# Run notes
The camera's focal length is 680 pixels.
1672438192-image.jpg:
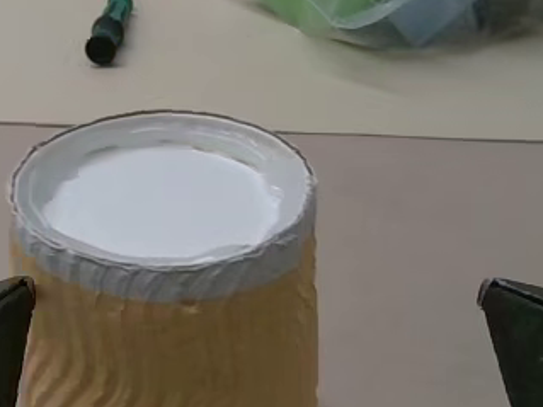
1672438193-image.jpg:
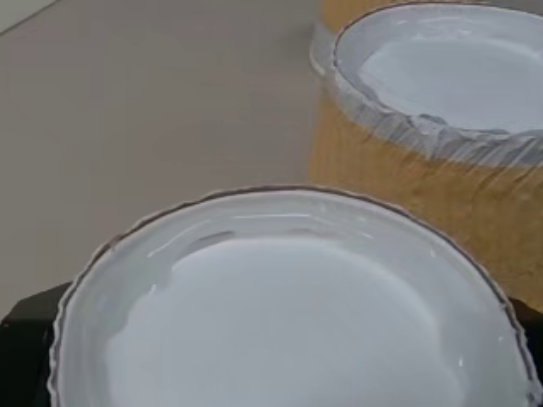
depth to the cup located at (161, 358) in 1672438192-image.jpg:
11.1cm.
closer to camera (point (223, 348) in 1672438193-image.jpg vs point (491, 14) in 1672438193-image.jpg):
Point (223, 348) in 1672438193-image.jpg.
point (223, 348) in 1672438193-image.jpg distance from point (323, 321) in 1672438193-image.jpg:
1.1cm.
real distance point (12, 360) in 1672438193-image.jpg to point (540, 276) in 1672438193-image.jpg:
9.8cm.
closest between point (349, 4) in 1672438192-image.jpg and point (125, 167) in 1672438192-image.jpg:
Point (125, 167) in 1672438192-image.jpg.
